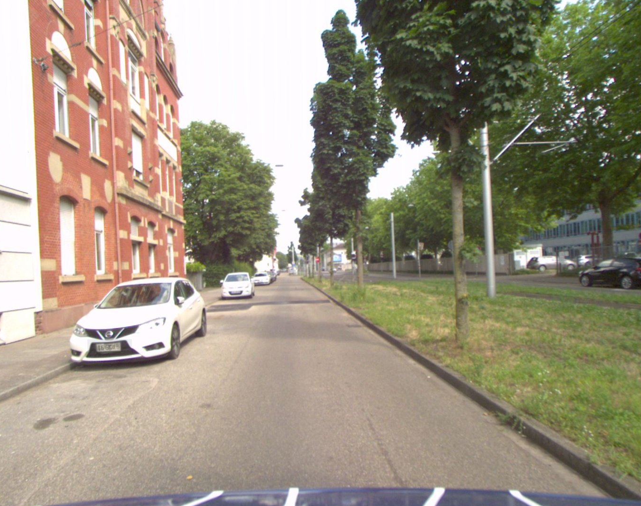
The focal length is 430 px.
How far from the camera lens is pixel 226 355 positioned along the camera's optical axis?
332 inches

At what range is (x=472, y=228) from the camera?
49022mm

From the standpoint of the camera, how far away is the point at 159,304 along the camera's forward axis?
10056 millimetres

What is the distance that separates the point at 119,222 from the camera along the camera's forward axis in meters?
15.9

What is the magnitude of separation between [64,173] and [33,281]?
3.62 metres

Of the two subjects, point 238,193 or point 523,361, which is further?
point 238,193

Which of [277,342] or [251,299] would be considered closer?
[277,342]

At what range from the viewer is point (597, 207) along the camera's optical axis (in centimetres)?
3440

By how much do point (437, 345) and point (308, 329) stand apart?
4617mm

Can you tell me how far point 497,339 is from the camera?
8.38 metres

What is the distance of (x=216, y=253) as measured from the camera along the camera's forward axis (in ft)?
153

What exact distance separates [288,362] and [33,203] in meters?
8.12

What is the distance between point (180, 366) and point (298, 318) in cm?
698

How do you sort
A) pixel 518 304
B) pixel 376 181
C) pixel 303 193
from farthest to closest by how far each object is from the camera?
pixel 303 193, pixel 376 181, pixel 518 304

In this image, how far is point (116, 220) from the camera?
15784 millimetres

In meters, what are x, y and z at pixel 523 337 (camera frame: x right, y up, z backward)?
(3.98, -1.68, -8.76)

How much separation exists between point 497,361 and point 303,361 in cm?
320

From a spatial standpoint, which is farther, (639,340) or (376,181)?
(376,181)

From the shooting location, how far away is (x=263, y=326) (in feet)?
40.8

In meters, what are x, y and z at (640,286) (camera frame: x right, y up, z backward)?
(13.86, -1.51, -19.72)

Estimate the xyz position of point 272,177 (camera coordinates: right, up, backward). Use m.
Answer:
(-5.34, 7.94, -45.84)

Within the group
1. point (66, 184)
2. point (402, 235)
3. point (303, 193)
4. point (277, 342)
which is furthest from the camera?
point (402, 235)

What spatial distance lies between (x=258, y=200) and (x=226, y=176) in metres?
5.52
